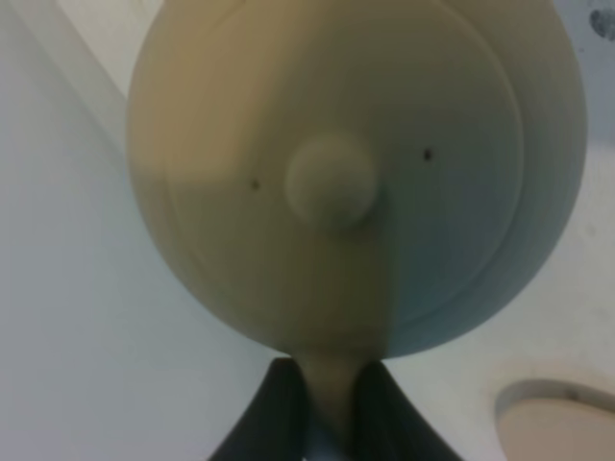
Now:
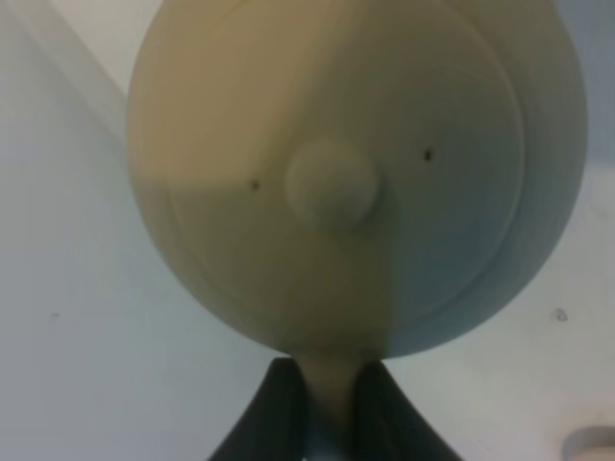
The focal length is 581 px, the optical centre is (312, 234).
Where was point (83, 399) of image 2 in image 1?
[22, 349]
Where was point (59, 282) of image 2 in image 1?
[1, 227]
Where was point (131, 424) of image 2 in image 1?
[72, 378]
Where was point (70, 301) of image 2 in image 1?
[13, 247]
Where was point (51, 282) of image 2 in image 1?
out of view
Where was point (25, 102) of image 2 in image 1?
out of view
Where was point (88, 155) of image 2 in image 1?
[38, 96]
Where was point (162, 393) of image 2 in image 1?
[106, 348]
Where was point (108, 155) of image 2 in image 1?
[58, 99]
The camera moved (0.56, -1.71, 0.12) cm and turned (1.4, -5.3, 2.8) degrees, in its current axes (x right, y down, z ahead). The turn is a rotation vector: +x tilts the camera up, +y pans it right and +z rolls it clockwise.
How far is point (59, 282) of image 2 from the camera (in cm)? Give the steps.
Same point in image 1: (1, 227)
Lens distortion: small
With the camera's turn undone = (1, 227) rotated by (-1.4, 5.3, -2.8) degrees = (67, 254)
Disparity in y = 254 - 282 = -28 px
Pixels from centre = 254 - 234 = 20 px
Depth = (focal length × move down - pixels from centre × move ahead) / disparity = (581 × (-1.71) - 20 × 0.12) / (-28) = (-993.51 - 2.4) / (-28) = -995.91 / (-28) = 35.6 cm
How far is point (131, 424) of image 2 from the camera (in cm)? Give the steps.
Same point in image 1: (72, 378)
Lens distortion: small
With the camera's turn undone = (72, 378) rotated by (-1.4, 5.3, -2.8) degrees = (139, 398)
Disparity in y = 398 - 424 = -26 px
Pixels from centre = 398 - 234 = 164 px
Depth = (focal length × move down - pixels from centre × move ahead) / disparity = (581 × (-1.71) - 164 × 0.12) / (-26) = (-993.51 - 19.68) / (-26) = -1013.19 / (-26) = 39.0 cm
